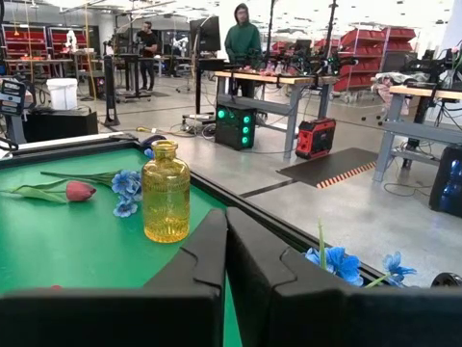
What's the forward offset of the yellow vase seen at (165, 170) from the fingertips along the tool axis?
10.8 inches
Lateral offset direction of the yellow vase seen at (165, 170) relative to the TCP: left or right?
left
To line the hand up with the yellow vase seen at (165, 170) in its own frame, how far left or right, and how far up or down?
left by 1.6 inches / down by 3.2 inches
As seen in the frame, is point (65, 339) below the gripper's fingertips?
yes
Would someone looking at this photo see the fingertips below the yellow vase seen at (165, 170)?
yes
